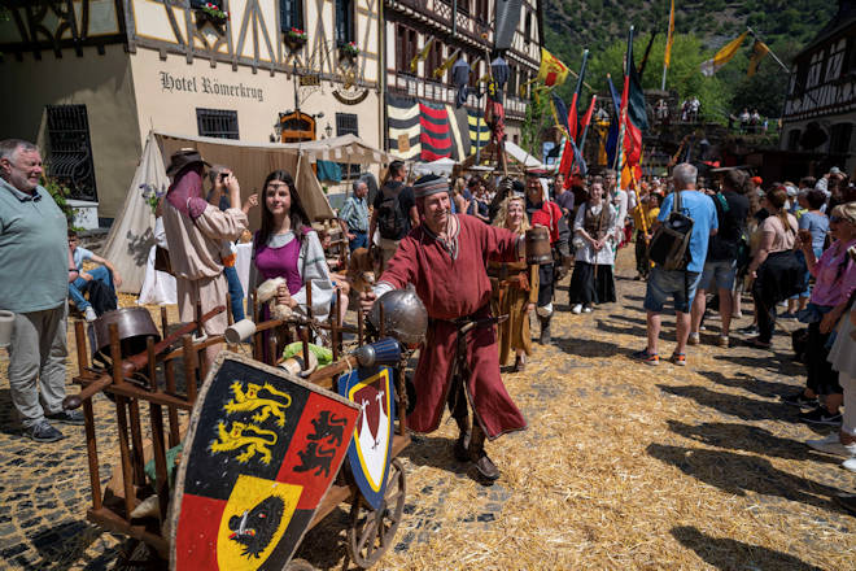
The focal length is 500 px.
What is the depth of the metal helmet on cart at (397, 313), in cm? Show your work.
Edges: (368, 317), (427, 317)
Physical span: about 28.1 cm
Apparent span = 427 - 368 = 59 px
Distance from the camera = focal length * physical span / apparent span = 500 * 28.1 / 59 = 238.1 cm
